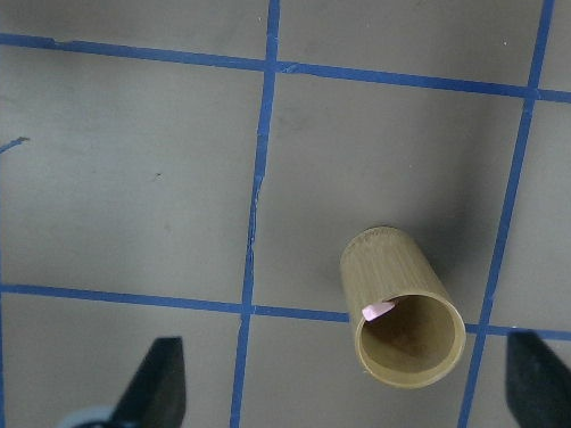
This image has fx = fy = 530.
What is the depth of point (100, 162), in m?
0.487
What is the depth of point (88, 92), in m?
0.473
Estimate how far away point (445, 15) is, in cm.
46.0
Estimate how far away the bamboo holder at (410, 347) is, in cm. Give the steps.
Real size ≈ 14.0 cm
Edges: (352, 241), (435, 381)
Size in the image = √((435 − 352)² + (381 − 241)²) = 163 px
Distance = focal length × real size ÷ size in the image = 530 × 14.0 ÷ 163 = 45.5 cm
